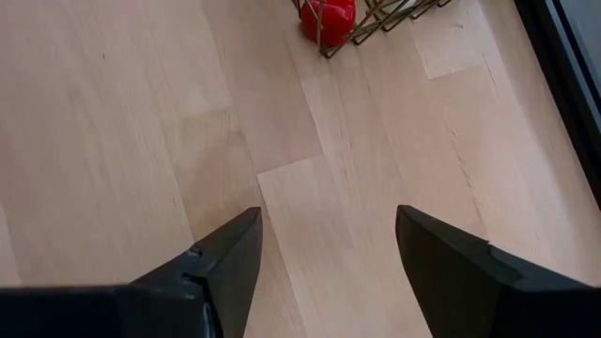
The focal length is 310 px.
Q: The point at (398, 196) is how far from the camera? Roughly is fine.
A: roughly 0.21 m
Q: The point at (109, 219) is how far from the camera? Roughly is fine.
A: roughly 0.18 m
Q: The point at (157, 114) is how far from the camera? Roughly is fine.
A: roughly 0.20 m
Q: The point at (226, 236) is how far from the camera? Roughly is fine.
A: roughly 0.08 m
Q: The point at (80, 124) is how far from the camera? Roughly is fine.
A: roughly 0.19 m
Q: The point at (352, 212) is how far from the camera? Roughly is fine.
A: roughly 0.21 m
